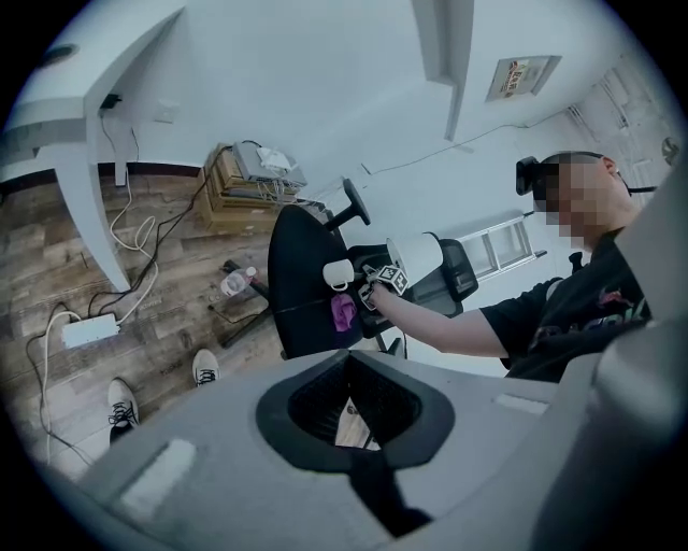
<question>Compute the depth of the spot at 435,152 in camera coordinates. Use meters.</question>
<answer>1.103</answer>
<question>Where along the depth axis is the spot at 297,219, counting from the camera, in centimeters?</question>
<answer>50.1</answer>
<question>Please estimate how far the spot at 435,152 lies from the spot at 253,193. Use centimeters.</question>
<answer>143.7</answer>
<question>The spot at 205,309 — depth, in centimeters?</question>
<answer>58.6</answer>
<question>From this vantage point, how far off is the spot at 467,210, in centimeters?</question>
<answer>115.1</answer>
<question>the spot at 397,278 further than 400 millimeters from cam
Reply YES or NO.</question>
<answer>YES</answer>
